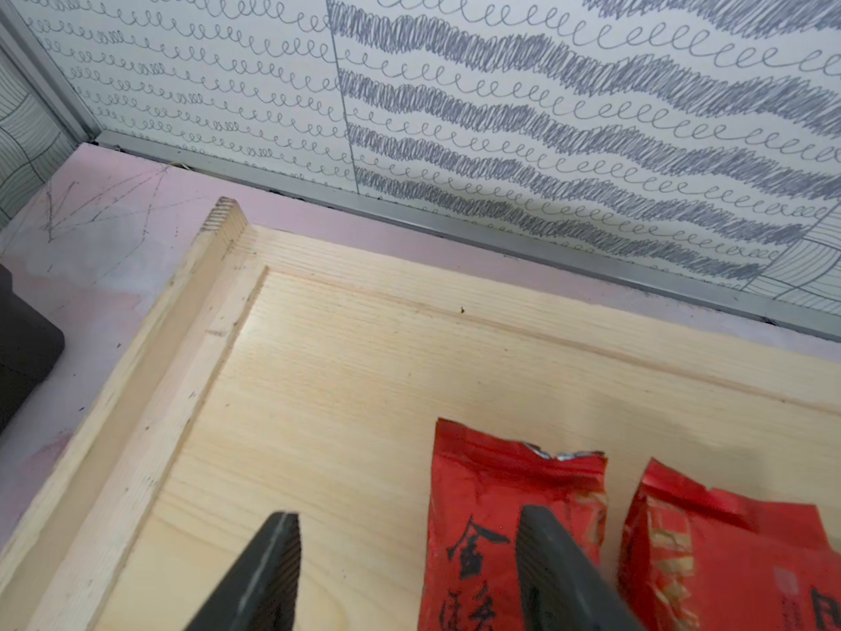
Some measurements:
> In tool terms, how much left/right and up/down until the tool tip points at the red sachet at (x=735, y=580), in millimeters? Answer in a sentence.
To aim the arm at the red sachet at (x=735, y=580), jog it 87 mm to the right and 32 mm down.
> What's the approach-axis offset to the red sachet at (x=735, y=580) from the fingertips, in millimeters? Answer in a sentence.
The along-axis distance from the fingertips to the red sachet at (x=735, y=580) works out to 10 mm.
